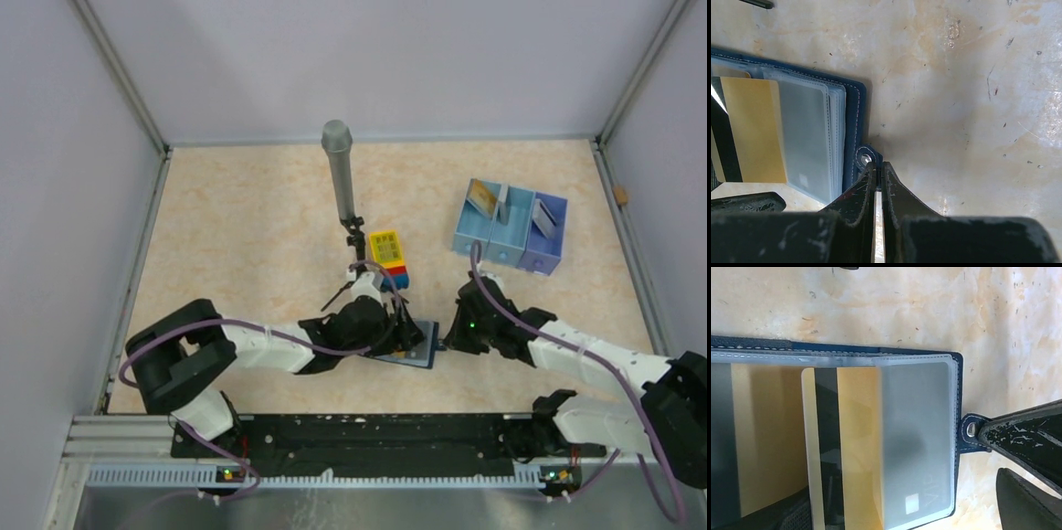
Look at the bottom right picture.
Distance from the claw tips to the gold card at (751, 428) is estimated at 7 centimetres.
